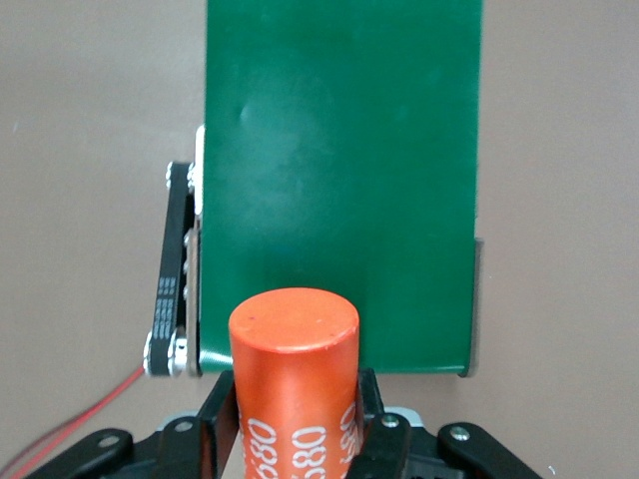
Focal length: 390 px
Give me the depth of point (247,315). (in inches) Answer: 5.3
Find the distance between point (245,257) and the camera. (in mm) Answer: 206
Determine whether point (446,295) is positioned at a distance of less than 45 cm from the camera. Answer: yes
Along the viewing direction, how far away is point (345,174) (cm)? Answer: 20.8
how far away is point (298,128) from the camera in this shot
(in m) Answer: 0.206
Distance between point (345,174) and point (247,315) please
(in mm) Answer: 104
